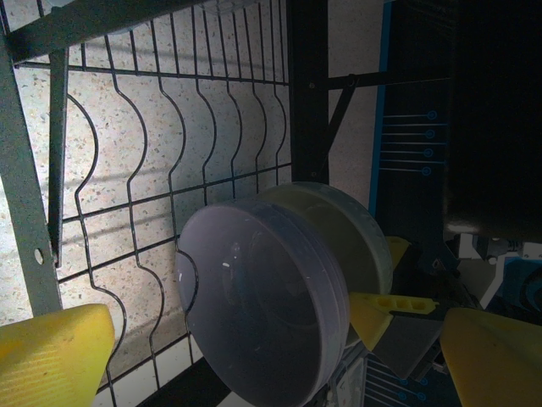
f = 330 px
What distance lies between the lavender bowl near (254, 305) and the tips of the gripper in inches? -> roughly 8.4 inches
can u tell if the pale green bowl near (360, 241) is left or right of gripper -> right
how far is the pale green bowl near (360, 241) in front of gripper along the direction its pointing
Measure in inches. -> roughly 6.0 inches
